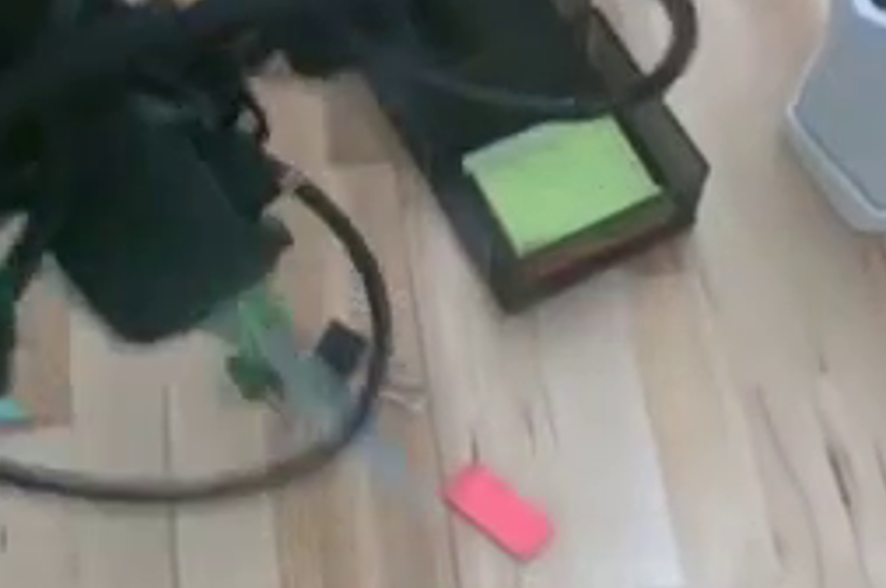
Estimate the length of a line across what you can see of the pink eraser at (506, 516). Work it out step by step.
Physical size ≈ 5.2 cm
Edge pixels: (453, 476), (545, 546)
Apparent size = √((545 − 453)² + (546 − 476)²) = 116 px
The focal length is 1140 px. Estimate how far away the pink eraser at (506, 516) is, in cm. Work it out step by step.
Distance from the camera = focal length × physical size / apparent size = 1140 × 5.2 / 116 = 51.1 cm
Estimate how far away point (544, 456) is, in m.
0.52
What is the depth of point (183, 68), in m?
0.31
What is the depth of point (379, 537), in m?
0.51
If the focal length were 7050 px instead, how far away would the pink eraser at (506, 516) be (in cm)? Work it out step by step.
Distance from the camera = focal length × physical size / apparent size = 7050 × 5.2 / 116 = 316.0 cm
